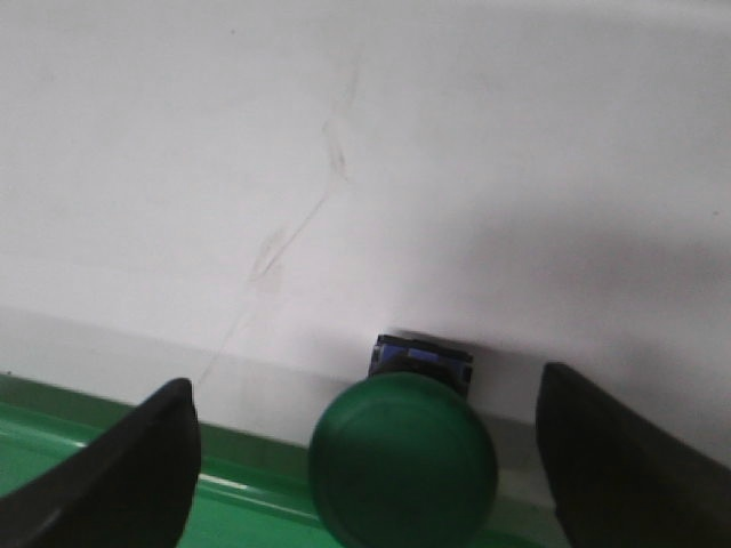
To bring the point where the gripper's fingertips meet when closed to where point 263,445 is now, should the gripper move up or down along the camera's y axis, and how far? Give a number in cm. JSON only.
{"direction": "down", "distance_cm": 3.0}

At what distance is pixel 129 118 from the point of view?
212 mm

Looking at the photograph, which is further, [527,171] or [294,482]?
[527,171]

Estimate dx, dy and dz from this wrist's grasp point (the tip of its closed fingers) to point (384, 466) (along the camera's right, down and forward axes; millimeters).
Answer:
(2, 11, 0)

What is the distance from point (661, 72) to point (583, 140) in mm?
33

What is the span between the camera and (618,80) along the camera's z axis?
0.190 m

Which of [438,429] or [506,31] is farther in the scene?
[506,31]

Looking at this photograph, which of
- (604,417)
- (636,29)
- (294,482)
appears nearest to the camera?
(604,417)

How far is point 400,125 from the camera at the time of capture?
198 millimetres

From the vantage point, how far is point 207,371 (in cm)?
20.1

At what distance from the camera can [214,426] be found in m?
0.198

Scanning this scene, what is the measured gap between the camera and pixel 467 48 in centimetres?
19.7

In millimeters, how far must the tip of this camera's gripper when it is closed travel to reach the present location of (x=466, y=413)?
19

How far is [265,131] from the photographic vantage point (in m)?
0.205

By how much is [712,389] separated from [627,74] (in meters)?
0.106

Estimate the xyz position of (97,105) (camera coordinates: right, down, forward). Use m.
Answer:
(-0.100, -0.059, 0.214)

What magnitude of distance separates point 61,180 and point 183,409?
0.150m

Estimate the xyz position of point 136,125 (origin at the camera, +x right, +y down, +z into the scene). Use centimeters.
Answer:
(-8.4, -5.1, 21.2)

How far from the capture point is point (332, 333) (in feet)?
0.646

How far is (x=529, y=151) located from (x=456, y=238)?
38 millimetres

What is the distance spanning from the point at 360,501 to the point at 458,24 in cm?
15.9

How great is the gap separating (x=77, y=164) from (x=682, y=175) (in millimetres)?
214

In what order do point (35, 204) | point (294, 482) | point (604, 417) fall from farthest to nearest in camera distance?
point (35, 204), point (294, 482), point (604, 417)

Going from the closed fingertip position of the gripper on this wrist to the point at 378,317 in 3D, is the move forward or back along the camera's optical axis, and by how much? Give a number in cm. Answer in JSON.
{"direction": "forward", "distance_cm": 7.9}

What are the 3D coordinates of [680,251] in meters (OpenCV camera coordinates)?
(0.104, -0.003, 0.185)

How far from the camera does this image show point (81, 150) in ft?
0.703
